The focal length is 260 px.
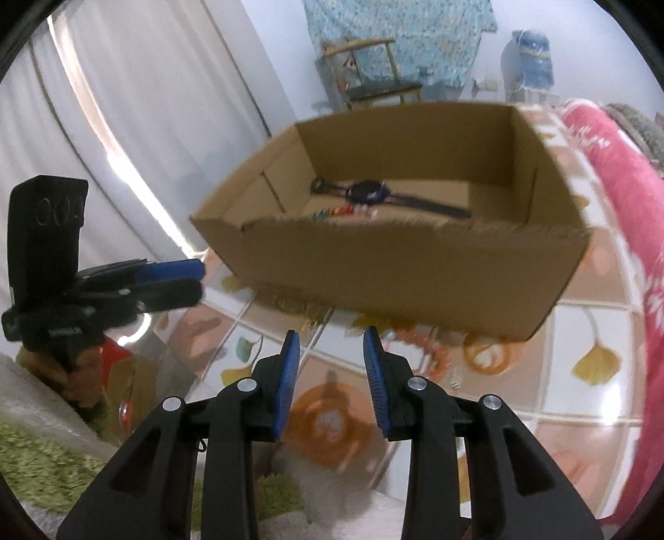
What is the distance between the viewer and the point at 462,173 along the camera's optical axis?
271mm

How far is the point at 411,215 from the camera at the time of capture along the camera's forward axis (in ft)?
0.888

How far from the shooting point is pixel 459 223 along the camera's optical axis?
0.334 ft

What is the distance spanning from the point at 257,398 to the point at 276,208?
27.0 centimetres

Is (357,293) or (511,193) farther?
(511,193)

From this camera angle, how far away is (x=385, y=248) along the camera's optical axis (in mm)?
133

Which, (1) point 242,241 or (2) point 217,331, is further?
(2) point 217,331

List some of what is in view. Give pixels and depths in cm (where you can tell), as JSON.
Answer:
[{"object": "orange bead bracelet", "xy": [432, 349]}, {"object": "pink bed", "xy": [623, 200]}, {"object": "open cardboard box", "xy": [415, 266], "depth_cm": 13.5}, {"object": "coloured bead bracelet", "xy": [336, 213]}, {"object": "dark watch", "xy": [367, 192], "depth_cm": 30.0}]

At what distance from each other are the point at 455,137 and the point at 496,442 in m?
0.299

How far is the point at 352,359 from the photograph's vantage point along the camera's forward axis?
0.193 meters

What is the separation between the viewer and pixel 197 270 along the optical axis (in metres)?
0.180

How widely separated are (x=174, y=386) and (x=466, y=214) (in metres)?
0.375

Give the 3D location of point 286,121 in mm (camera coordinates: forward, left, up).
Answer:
(1468, 282, 1016)

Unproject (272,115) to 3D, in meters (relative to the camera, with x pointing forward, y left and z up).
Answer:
(1.453, 0.383, 1.071)

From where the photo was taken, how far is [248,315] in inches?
10.25

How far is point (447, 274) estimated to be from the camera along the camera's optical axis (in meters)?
0.129

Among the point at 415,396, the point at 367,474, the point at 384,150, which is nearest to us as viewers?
the point at 415,396

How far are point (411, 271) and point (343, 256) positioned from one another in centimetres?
4.2
